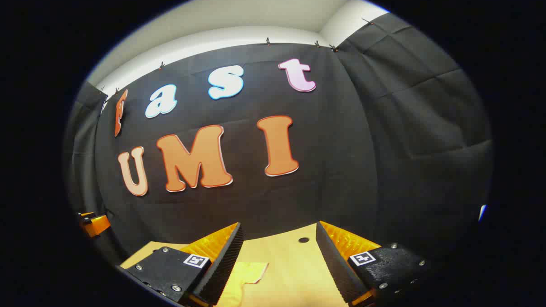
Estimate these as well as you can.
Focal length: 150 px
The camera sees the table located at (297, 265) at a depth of 37 cm.
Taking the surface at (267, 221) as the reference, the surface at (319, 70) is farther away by 11 cm.
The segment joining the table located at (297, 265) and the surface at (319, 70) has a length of 120 cm.
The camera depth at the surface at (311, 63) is 78 cm.
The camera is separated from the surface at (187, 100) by 62 cm.
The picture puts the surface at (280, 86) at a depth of 73 cm.
